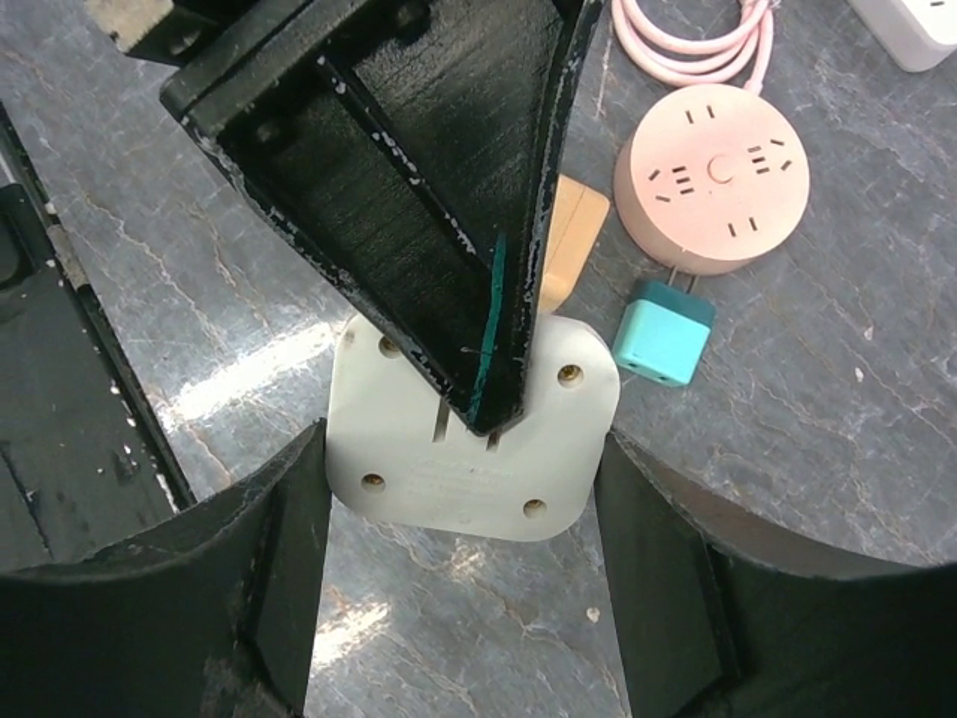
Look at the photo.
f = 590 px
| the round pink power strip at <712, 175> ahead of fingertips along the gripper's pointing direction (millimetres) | 194 |
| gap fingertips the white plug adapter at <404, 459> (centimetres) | 2 |
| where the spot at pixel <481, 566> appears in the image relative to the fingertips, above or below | below |
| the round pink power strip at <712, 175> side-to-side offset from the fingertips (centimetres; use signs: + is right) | 13 |
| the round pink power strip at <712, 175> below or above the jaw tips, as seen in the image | above |
